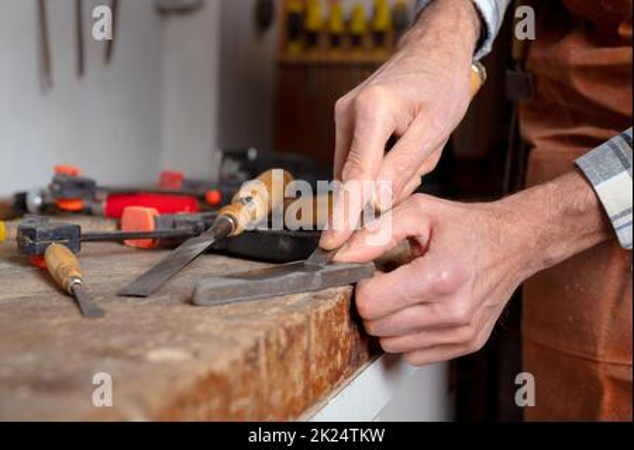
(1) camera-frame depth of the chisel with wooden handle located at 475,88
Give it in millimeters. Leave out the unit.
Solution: 706
